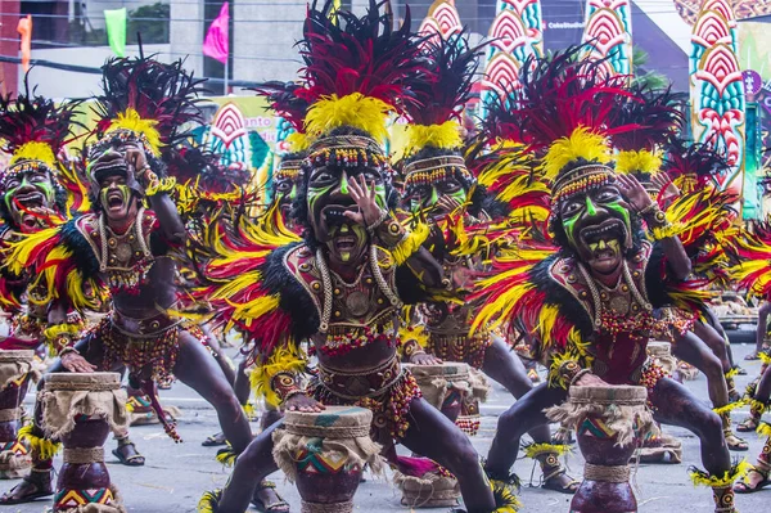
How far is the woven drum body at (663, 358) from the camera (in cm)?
813.3
